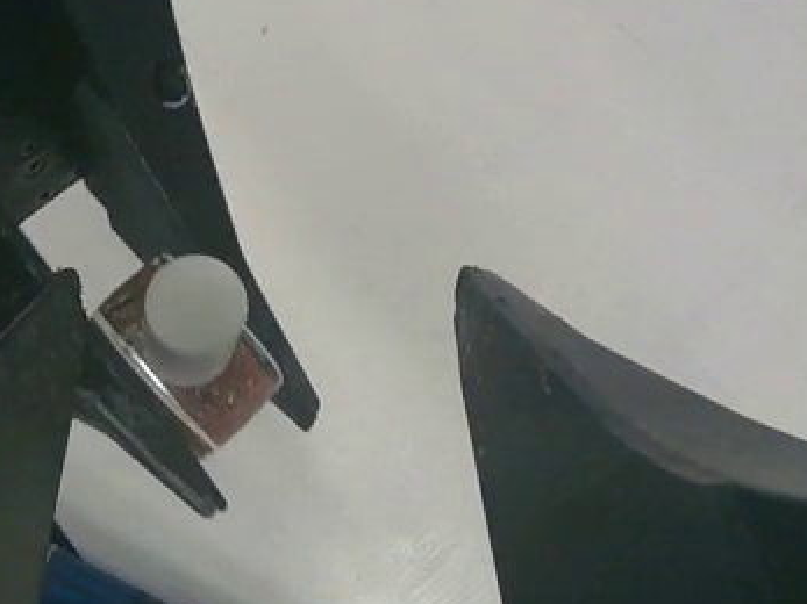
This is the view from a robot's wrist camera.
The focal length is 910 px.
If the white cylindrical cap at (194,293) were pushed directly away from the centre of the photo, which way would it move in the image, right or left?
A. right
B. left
B
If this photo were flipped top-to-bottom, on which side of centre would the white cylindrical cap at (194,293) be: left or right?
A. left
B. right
A
